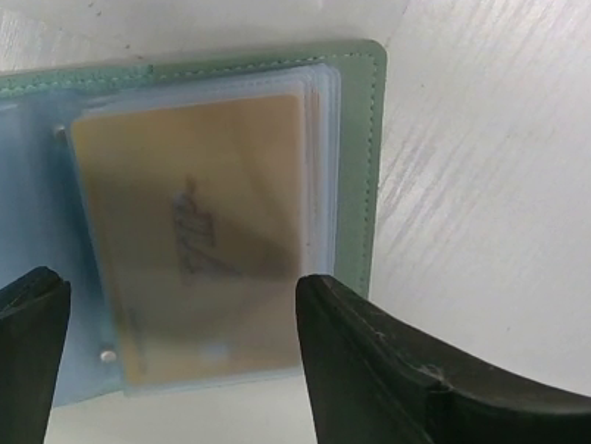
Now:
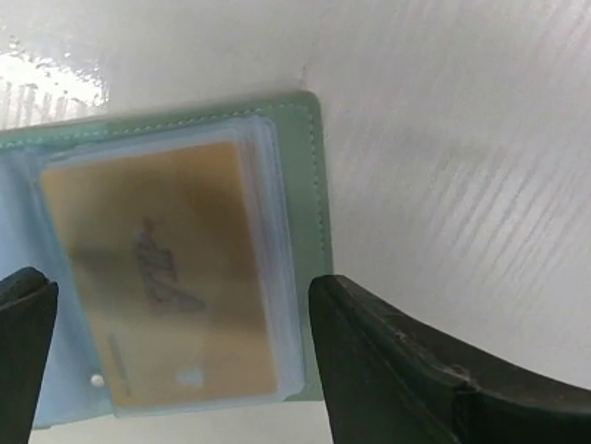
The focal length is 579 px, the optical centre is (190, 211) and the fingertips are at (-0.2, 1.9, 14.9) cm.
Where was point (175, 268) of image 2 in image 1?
[214, 235]
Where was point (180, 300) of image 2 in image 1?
[214, 270]
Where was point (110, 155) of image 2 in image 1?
[157, 104]
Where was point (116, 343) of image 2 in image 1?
[137, 316]
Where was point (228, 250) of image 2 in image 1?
[273, 217]
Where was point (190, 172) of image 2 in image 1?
[244, 127]
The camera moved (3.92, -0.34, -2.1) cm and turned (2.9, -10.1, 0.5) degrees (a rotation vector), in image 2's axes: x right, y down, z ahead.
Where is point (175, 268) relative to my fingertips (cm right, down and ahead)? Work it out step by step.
Match in image 1: (214, 235)
Lens distortion: small
With the camera's turn undone = (214, 235) rotated by (-2.9, 10.1, -0.5) degrees = (319, 265)
Parallax in x = 319 - 175 = 144 px
Pixels from centre = 319 - 190 = 129 px
Depth = (focal length * move right - pixels from centre * move ahead) / parallax = (579 * 3.92 - 129 * (-2.1)) / 144 = (2269.68 - (-270.9)) / 144 = 2540.58 / 144 = 17.6 cm
Right of the camera = (x - centre x) * depth / focal length = (175 - 190) * 17.6 / 579 = -0.5 cm
Down from the camera = (y - centre y) * depth / focal length = (268 - 211) * 17.6 / 579 = 1.7 cm
Offset = (right, down, depth) - fingertips = (-0.5, 1.7, 17.6) - (-0.2, 1.9, 14.9) = (-0.3, -0.2, 2.7) cm
Is that point where the fingertips would close? no
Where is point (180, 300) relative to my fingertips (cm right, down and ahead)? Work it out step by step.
Match in image 1: (214, 270)
Lens distortion: small
With the camera's turn undone = (214, 270) rotated by (-2.9, 10.1, -0.5) degrees = (319, 301)
Parallax in x = 319 - 180 = 139 px
Pixels from centre = 319 - 190 = 129 px
Depth = (focal length * move right - pixels from centre * move ahead) / parallax = (579 * 3.92 - 129 * (-2.1)) / 139 = (2269.68 - (-270.9)) / 139 = 2540.58 / 139 = 18.3 cm
Right of the camera = (x - centre x) * depth / focal length = (180 - 190) * 18.3 / 579 = -0.3 cm
Down from the camera = (y - centre y) * depth / focal length = (300 - 211) * 18.3 / 579 = 2.8 cm
Offset = (right, down, depth) - fingertips = (-0.3, 2.8, 18.3) - (-0.2, 1.9, 14.9) = (-0.1, 0.9, 3.4) cm
Is that point where the fingertips would close? no
